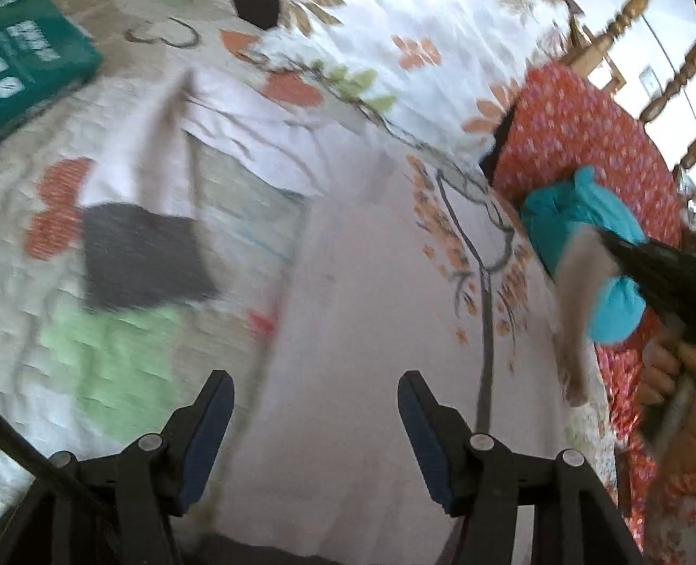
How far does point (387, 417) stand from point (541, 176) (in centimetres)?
62.6

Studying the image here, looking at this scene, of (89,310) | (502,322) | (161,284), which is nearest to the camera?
(89,310)

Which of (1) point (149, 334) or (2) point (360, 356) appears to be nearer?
(1) point (149, 334)

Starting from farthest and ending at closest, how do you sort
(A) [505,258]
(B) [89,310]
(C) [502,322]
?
(A) [505,258] → (C) [502,322] → (B) [89,310]

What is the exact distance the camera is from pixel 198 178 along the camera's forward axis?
0.766 feet

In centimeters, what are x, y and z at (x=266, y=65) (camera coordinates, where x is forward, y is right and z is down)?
(35.5, -9.8, -28.5)

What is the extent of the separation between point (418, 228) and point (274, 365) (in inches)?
9.36

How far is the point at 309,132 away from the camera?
1.153 feet

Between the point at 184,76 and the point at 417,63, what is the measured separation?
1.103 feet

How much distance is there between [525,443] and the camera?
293 mm

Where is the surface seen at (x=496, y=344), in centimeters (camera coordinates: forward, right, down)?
(33.5, 16.5, 6.7)

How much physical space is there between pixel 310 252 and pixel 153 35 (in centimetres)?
36.4

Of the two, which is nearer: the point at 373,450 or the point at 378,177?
the point at 373,450

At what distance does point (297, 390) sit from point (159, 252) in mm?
120

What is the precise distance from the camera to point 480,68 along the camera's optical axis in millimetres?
403

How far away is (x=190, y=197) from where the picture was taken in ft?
0.73

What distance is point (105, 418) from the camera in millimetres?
123

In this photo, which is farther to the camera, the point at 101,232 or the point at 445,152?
the point at 445,152

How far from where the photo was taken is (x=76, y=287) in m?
0.14

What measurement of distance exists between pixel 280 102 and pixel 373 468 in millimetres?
388

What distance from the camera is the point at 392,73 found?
0.41 m

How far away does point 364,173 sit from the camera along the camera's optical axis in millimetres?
363

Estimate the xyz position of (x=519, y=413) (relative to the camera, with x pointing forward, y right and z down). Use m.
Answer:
(0.310, 0.193, 0.141)
